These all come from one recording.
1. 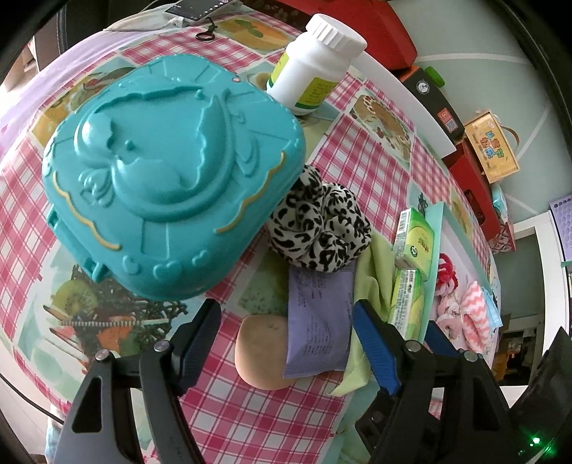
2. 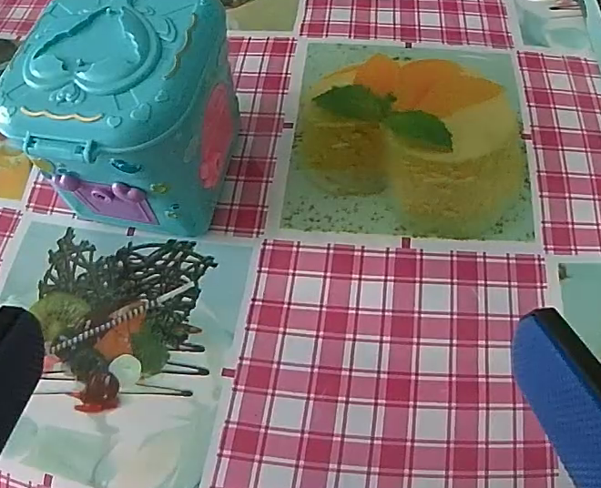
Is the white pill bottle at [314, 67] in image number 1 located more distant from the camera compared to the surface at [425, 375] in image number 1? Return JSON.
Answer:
{"value": true}
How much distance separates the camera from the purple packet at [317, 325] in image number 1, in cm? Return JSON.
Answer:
{"value_cm": 12.1}
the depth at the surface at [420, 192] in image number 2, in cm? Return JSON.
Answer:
{"value_cm": 24.6}
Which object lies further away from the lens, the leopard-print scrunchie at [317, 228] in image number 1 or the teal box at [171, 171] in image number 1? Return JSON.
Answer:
{"value": "leopard-print scrunchie"}
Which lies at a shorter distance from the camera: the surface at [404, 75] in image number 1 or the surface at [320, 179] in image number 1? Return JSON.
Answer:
{"value": "surface at [320, 179] in image number 1"}
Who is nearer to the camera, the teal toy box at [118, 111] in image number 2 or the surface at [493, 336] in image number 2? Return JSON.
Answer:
{"value": "teal toy box at [118, 111] in image number 2"}
